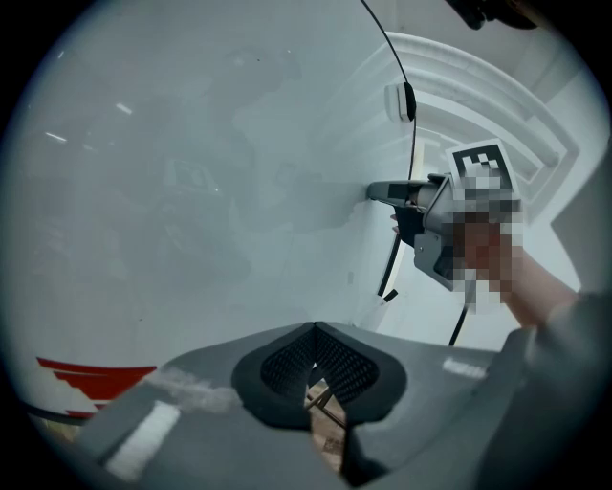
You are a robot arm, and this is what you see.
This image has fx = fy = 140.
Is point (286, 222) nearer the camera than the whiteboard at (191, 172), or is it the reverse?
the whiteboard at (191, 172)
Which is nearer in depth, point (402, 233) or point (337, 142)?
point (337, 142)
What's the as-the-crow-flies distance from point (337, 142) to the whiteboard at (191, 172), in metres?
roughly 0.148 m
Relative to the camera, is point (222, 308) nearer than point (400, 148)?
yep
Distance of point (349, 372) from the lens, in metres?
roughly 0.066 m
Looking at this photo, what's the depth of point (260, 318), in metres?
roughly 0.135 m
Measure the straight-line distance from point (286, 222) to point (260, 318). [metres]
roughly 0.099 m
